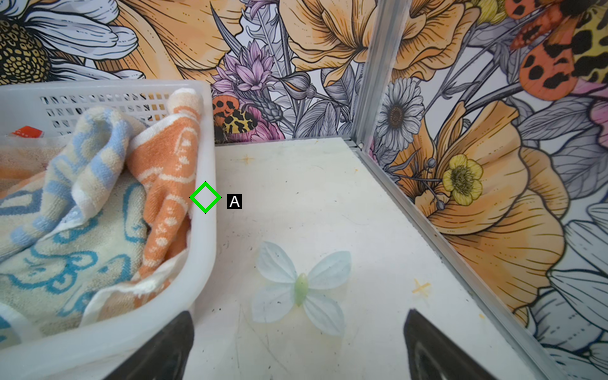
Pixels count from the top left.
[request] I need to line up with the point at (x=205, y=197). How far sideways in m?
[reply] 0.066 meters left to line up with the point at (x=205, y=197).
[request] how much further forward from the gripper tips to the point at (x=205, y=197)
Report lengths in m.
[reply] That'd be 0.078 meters.
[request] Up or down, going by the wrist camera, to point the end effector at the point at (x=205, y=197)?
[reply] Up, toward the point at (x=205, y=197).
